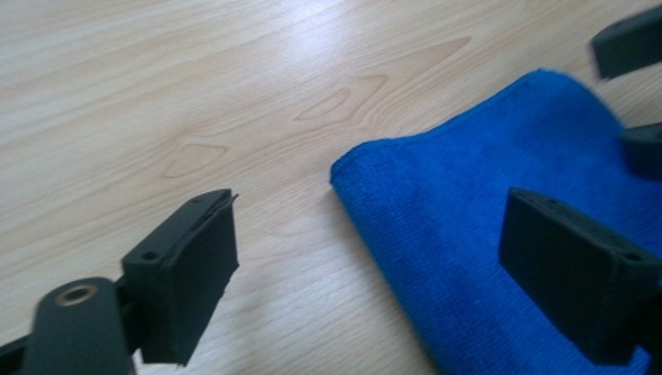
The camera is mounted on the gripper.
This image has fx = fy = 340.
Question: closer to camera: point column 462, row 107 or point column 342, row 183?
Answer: point column 342, row 183

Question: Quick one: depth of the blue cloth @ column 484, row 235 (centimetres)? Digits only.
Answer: 14.3

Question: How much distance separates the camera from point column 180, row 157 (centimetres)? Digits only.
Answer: 15.8

